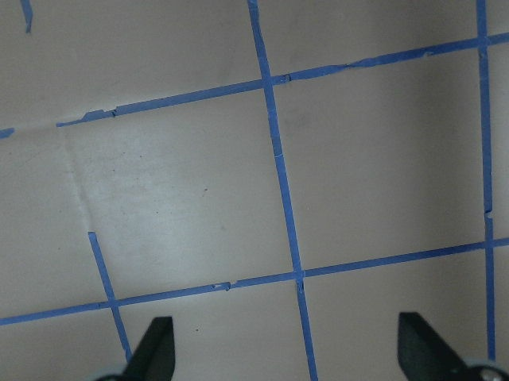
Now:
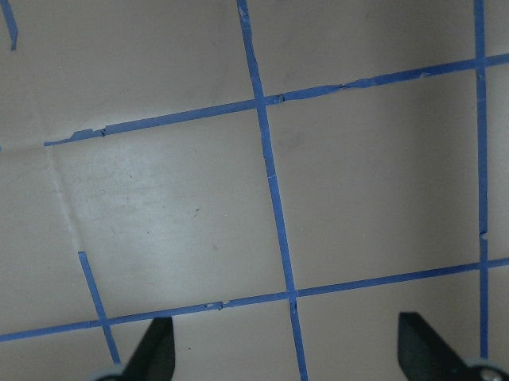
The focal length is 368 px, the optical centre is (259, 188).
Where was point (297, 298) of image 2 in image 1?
[304, 279]
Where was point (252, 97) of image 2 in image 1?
[259, 77]
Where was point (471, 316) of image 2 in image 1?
[477, 296]
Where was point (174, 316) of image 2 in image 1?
[182, 297]
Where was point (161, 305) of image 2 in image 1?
[168, 286]
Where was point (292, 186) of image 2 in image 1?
[298, 165]
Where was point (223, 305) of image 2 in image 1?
[231, 285]
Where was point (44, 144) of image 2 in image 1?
[57, 124]
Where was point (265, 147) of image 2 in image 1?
[272, 126]
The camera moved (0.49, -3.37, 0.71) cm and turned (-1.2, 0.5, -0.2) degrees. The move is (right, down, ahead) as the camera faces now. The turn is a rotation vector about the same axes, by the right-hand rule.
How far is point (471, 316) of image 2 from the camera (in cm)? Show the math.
In image 1: (477, 296)
Lens distortion: small
Corrected for the turn = (477, 296) rotated by (1.2, -0.5, 0.2) degrees = (471, 288)
Parallax in y = 288 − 316 = -28 px
Pixels from centre = 288 − 188 = 100 px
Depth = (focal length × move down − pixels from centre × move ahead) / parallax = (368 × (-3.37) − 100 × 0.71) / (-28) = (-1240.16 − 71) / (-28) = -1311.16 / (-28) = 46.8 cm
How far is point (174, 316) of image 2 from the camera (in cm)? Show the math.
In image 1: (182, 297)
Lens distortion: small
Corrected for the turn = (182, 297) rotated by (1.2, -0.5, 0.2) degrees = (179, 289)
Parallax in y = 289 − 316 = -27 px
Pixels from centre = 289 − 188 = 101 px
Depth = (focal length × move down − pixels from centre × move ahead) / parallax = (368 × (-3.37) − 101 × 0.71) / (-27) = (-1240.16 − 71.71) / (-27) = -1311.87 / (-27) = 48.6 cm
